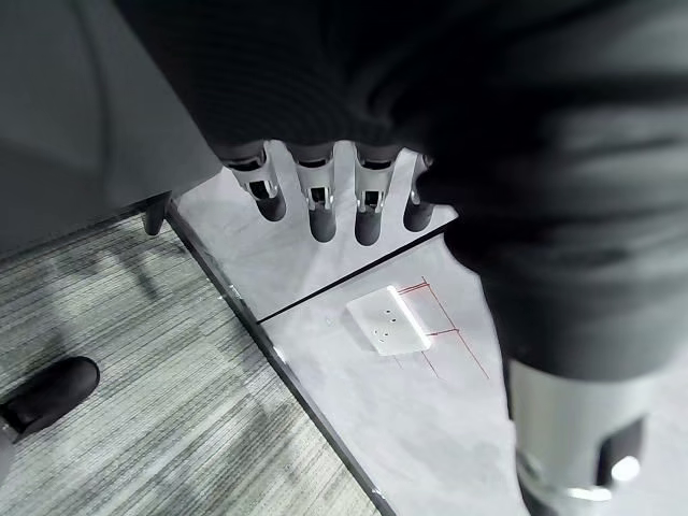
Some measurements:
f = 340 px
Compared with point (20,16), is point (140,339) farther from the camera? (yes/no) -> Yes.
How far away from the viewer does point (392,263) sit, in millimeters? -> 403
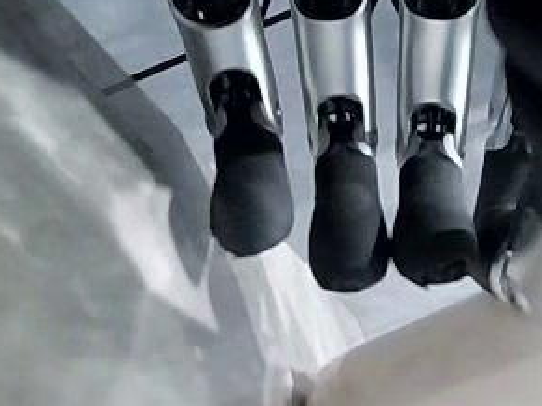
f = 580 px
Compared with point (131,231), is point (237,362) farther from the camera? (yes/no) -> Yes.
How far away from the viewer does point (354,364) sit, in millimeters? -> 143
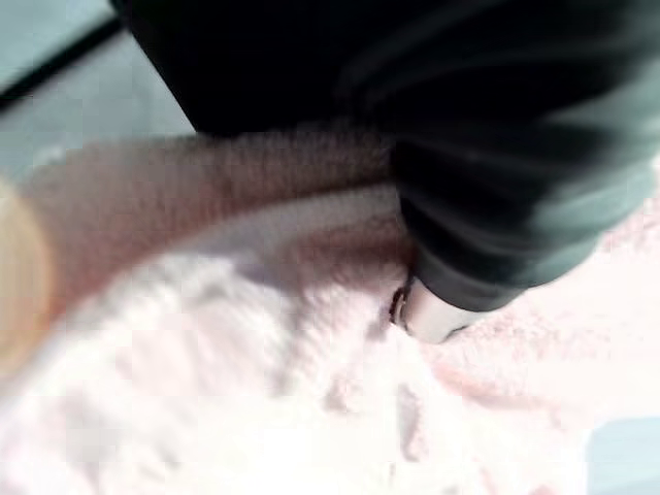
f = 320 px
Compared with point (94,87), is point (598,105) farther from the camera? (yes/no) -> No.
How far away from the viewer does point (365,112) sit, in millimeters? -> 80
